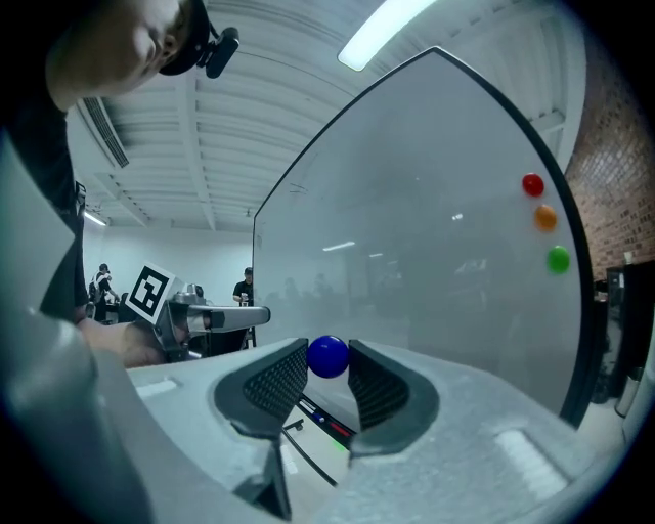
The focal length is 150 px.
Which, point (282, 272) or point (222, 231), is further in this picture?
point (222, 231)

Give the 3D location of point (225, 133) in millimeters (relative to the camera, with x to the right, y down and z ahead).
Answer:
(-1172, -1479, 1261)

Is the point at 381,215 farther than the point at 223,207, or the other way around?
the point at 223,207

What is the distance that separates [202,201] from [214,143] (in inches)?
45.46

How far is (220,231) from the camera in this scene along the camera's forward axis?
3389mm

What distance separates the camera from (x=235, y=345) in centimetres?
20.6

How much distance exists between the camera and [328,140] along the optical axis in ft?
1.328

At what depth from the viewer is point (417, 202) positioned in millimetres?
216

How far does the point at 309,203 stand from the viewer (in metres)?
0.455

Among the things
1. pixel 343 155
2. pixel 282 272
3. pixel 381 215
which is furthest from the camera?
pixel 282 272

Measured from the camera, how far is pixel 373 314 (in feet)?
0.879

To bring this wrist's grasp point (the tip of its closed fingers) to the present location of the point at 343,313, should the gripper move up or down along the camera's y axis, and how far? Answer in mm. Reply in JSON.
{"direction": "down", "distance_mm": 56}

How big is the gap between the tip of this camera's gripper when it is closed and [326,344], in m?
0.009

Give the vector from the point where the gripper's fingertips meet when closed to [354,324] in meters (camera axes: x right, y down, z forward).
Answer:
(0.060, 0.072, 0.192)

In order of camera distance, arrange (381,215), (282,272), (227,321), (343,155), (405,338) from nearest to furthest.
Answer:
(227,321)
(405,338)
(381,215)
(343,155)
(282,272)

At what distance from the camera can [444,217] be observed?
7.28 inches

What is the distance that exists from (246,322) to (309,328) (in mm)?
257

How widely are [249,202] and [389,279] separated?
10.695 ft

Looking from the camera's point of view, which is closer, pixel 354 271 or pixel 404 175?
pixel 404 175

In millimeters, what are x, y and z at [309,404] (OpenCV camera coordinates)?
(-58, 437, 376)

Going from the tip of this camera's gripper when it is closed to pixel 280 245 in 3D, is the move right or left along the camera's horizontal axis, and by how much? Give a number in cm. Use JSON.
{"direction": "left", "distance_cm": 18.3}

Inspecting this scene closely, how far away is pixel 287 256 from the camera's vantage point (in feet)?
1.807

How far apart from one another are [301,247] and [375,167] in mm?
302

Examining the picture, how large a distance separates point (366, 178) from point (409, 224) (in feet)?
0.465

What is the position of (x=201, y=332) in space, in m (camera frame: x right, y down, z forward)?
(-0.166, 0.090, 0.158)

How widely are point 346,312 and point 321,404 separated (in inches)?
12.20

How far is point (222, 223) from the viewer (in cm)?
339.9
